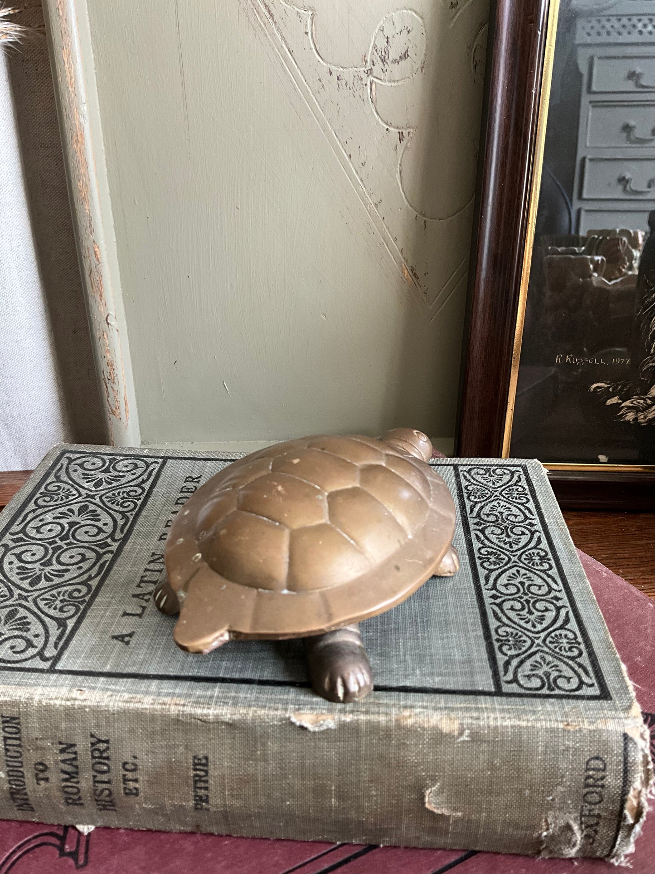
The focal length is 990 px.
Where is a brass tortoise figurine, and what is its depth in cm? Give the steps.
Pixel: (309, 549)
Edges: (162, 612), (448, 491)
Span in the image = sqrt((448 - 162)**2 + (612 - 491)**2) = 311 px
Actual span ~ 9.8 cm
Depth = focal length * actual span / span in the image = 990 * 9.8 / 311 = 31.2 cm
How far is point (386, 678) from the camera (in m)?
0.319
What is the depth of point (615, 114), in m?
0.450
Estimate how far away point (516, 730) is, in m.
0.302
